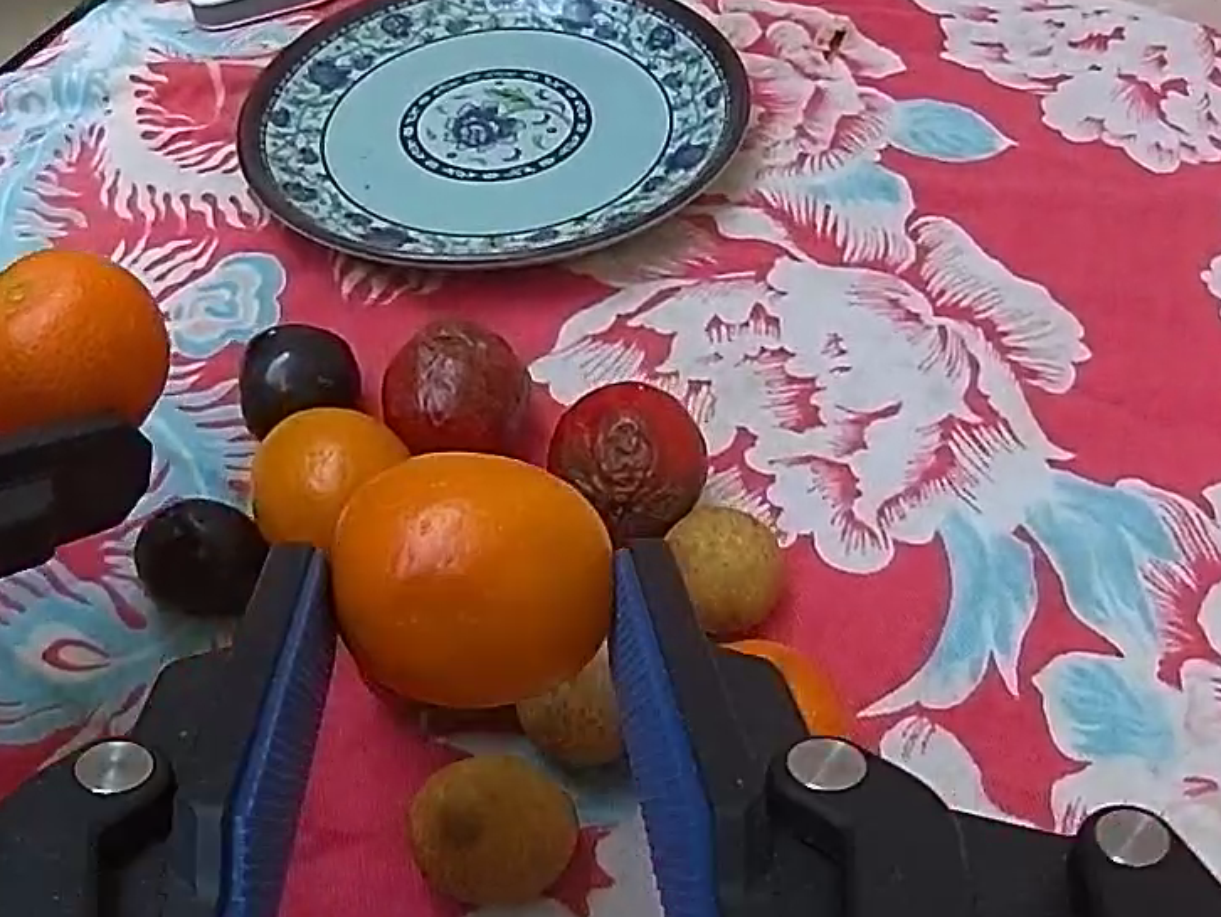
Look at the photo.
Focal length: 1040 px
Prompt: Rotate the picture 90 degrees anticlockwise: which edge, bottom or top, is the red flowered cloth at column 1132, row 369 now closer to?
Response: Top

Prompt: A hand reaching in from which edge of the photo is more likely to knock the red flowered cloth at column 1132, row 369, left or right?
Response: Right

